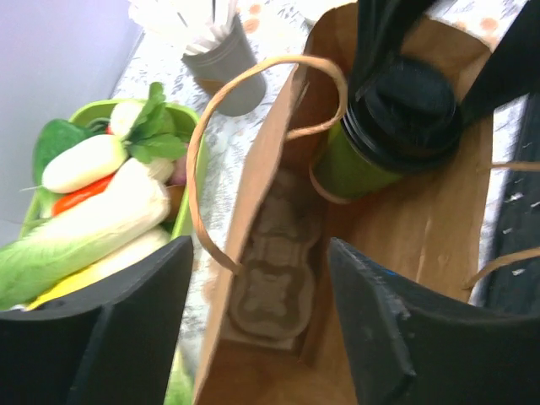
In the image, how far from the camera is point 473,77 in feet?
0.733

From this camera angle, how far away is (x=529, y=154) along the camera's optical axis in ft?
1.453

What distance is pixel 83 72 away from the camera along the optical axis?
2.071 feet

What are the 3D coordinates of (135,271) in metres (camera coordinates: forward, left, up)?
(0.100, 0.039, -0.020)

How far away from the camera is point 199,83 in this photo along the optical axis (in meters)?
0.512

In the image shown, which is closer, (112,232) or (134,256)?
(112,232)

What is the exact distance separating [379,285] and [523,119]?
1.691ft

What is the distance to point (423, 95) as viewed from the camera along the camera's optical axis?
0.215 metres

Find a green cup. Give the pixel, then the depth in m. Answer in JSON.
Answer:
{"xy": [350, 169], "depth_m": 0.245}

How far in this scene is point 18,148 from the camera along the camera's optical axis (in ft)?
1.843

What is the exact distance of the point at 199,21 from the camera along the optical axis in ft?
1.582

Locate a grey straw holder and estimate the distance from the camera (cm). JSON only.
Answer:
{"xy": [224, 63], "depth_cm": 46.6}

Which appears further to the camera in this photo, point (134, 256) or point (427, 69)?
point (134, 256)

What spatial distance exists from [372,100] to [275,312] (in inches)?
12.11

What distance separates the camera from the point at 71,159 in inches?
18.42

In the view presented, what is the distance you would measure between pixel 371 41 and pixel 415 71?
0.067m

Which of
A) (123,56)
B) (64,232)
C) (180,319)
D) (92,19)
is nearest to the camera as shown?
(180,319)

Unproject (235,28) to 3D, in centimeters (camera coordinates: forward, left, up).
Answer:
(44.5, 3.7, 24.0)

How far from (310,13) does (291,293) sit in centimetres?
39.3
